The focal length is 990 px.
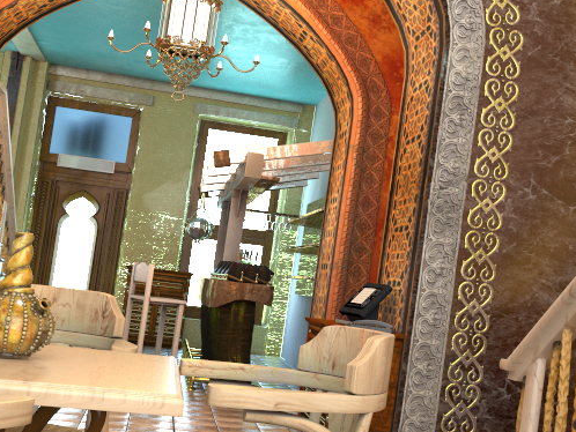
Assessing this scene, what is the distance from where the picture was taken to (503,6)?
21.5 feet

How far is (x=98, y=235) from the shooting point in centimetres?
1724

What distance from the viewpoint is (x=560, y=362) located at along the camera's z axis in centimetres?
499

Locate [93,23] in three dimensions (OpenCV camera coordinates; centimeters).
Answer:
(-261, -258, 1373)

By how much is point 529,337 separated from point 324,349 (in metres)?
2.40

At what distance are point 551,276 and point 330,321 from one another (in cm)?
172

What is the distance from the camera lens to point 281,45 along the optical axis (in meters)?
13.4

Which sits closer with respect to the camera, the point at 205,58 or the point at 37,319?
the point at 37,319

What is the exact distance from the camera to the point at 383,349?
275 centimetres

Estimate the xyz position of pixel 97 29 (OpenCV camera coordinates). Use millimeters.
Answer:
(-2604, -2553, 14026)

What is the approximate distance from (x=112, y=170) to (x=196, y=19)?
29.6 ft

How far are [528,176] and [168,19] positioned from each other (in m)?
3.53

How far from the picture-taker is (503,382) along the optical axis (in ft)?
21.1

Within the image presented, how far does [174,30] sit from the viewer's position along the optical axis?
8495 millimetres

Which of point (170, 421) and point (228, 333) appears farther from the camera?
point (228, 333)

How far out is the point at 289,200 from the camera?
1742 centimetres

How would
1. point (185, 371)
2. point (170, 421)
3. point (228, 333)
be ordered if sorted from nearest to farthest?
point (185, 371), point (170, 421), point (228, 333)

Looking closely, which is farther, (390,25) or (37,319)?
(390,25)

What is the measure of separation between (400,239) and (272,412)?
4.46 m

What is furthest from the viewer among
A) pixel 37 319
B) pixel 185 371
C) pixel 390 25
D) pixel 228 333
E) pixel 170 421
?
pixel 228 333

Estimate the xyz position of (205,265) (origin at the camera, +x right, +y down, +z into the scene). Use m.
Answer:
(-1.37, 0.86, 17.28)

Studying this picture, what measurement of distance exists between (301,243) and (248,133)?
2259mm

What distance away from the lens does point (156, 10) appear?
12559 mm
